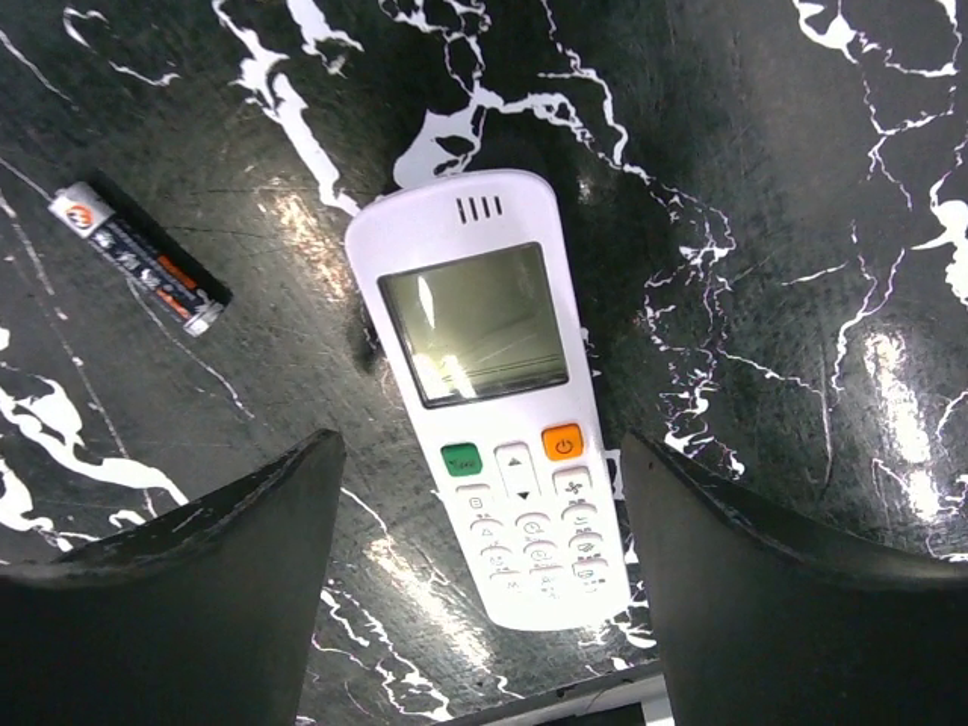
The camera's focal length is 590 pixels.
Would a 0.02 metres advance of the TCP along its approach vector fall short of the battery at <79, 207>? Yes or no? yes
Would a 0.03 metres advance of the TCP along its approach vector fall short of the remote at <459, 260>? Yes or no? no
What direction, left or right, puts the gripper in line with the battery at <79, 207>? left
